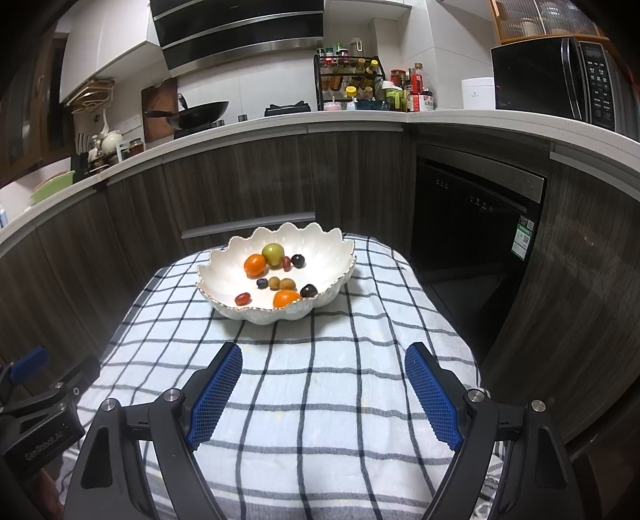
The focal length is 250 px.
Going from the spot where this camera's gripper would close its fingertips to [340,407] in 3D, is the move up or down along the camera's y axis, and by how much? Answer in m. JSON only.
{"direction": "down", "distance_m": 0.107}

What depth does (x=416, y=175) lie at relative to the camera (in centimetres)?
82.8

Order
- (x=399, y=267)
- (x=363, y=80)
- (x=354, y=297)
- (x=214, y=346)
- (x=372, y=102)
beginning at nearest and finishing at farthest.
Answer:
1. (x=214, y=346)
2. (x=354, y=297)
3. (x=399, y=267)
4. (x=372, y=102)
5. (x=363, y=80)

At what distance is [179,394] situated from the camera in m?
0.067

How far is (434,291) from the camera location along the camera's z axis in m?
0.839

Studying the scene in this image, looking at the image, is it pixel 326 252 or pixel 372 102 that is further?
pixel 372 102

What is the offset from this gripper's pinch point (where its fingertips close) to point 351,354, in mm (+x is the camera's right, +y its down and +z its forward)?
(35, 64, 177)

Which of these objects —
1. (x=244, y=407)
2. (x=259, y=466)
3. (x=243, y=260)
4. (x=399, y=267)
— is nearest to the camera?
(x=259, y=466)

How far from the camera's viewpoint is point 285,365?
11.89 inches

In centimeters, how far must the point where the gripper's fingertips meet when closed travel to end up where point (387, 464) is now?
15.6

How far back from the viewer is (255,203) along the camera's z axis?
0.891m

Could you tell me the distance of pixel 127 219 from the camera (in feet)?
2.726

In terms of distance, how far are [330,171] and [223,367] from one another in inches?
34.26

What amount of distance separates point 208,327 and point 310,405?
22.0cm

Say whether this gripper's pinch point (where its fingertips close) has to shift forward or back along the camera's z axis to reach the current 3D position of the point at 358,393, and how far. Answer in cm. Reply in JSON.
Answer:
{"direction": "forward", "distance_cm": 12.6}

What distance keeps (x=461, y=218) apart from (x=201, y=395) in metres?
0.708

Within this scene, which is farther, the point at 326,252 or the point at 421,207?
the point at 421,207

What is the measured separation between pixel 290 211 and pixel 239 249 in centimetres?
46.9

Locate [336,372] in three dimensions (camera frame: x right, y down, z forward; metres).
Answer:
(0.015, 0.117, 0.286)

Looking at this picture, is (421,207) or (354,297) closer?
(354,297)

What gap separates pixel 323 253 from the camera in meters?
0.490

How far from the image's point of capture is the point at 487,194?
0.458 metres

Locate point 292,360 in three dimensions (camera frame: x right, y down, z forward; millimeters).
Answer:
(-41, 110, 308)

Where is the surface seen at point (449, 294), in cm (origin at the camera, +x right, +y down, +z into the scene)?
(41.4, 6.0, 73.7)

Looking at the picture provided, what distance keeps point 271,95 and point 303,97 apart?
0.181m

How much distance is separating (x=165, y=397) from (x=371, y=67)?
136.6cm

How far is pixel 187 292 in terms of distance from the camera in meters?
0.452
